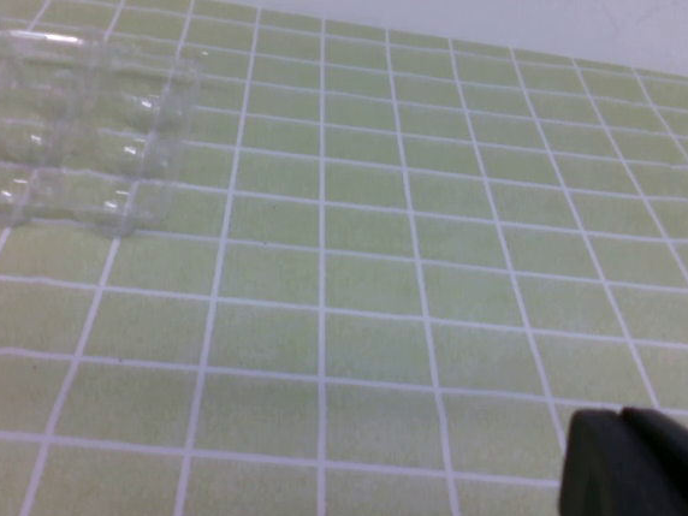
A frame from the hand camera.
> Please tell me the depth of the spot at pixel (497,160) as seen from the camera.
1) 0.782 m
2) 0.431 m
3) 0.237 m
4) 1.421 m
2
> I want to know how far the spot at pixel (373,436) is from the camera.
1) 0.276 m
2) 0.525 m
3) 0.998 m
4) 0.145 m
1
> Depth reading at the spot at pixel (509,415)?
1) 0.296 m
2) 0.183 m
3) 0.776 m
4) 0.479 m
1
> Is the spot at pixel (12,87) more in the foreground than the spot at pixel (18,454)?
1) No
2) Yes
1
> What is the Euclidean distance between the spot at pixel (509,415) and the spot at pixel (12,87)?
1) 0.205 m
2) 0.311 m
2
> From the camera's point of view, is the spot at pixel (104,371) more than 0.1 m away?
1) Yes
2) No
1
